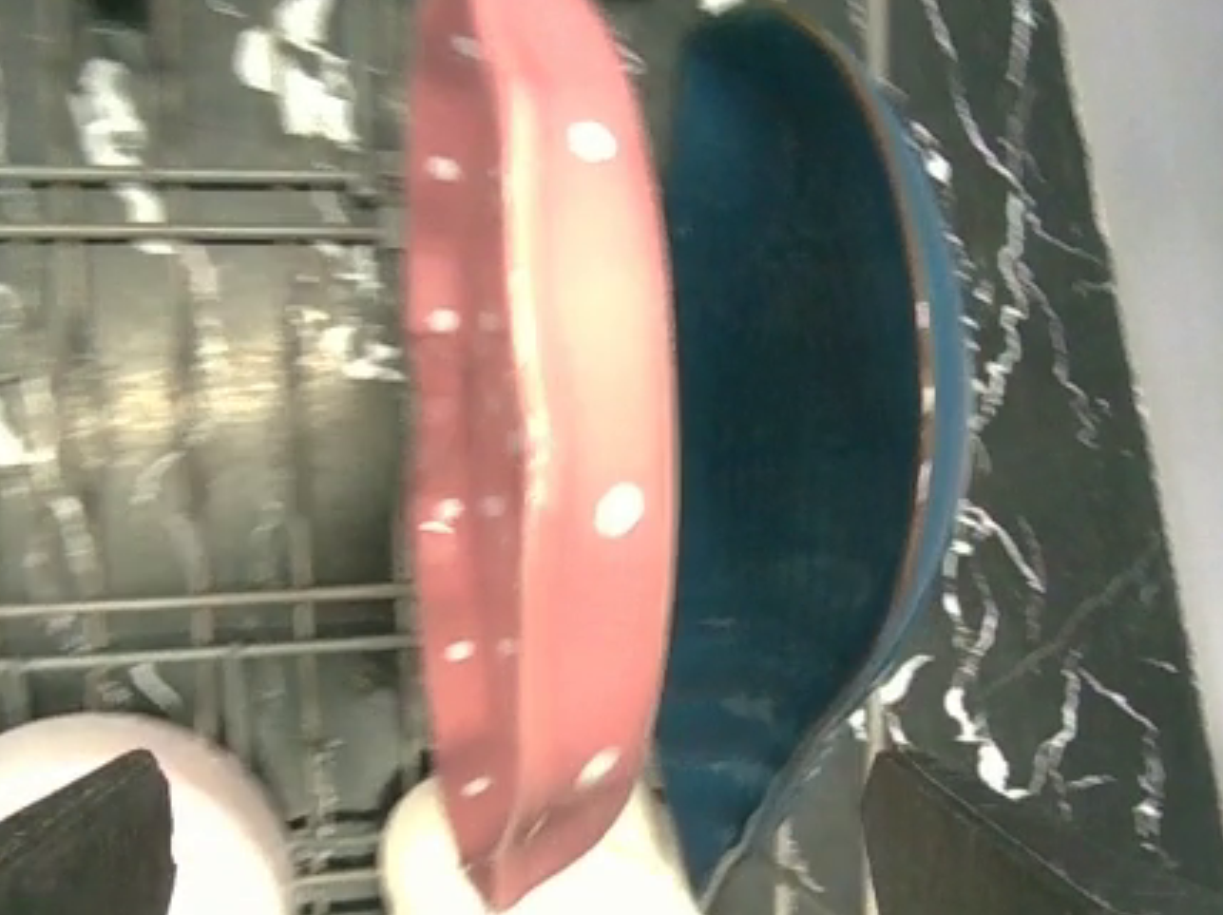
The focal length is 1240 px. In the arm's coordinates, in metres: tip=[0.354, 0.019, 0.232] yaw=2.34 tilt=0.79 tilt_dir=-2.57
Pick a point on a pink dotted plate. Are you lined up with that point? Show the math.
Pink dotted plate: pixel (540, 488)
Spot straight below the gripper: (379, 607)
Offset right in the image: about 0.007 m
Offset up in the image: about 0.034 m
Image right, in the arm's axes = (cos(yaw), sin(yaw)) = (cos(2.34), sin(2.34)) = (-0.696, 0.718)
Image up, in the arm's axes = (-sin(yaw), cos(yaw)) = (-0.718, -0.696)
Move = offset right * image right + offset up * image up = 0.007 * (-0.696, 0.718) + 0.034 * (-0.718, -0.696) = (-0.029, -0.019) m
New position = tip + move = (0.354, 0.019) + (-0.029, -0.019) = (0.325, 0.000) m
Length of the move = sqrt((-0.029)^2 + (-0.019)^2) = 0.035 m
Lined up (within 0.02 m)? 0.035 >= 0.02, so no
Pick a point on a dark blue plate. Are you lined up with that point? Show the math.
Dark blue plate: pixel (796, 431)
Spot straight below the gripper: (379, 607)
Offset right in the image: about 0.081 m
Offset up in the image: about 0.047 m
Image right, in the arm's axes = (cos(yaw), sin(yaw)) = (cos(2.34), sin(2.34)) = (-0.696, 0.718)
Image up, in the arm's axes = (-sin(yaw), cos(yaw)) = (-0.718, -0.696)
Move = offset right * image right + offset up * image up = 0.081 * (-0.696, 0.718) + 0.047 * (-0.718, -0.696) = (-0.090, 0.025) m
New position = tip + move = (0.354, 0.019) + (-0.090, 0.025) = (0.264, 0.044) m
Length of the move = sqrt((-0.090)^2 + 0.025^2) = 0.093 m
Lined up (within 0.02 m)? 0.093 >= 0.02, so no
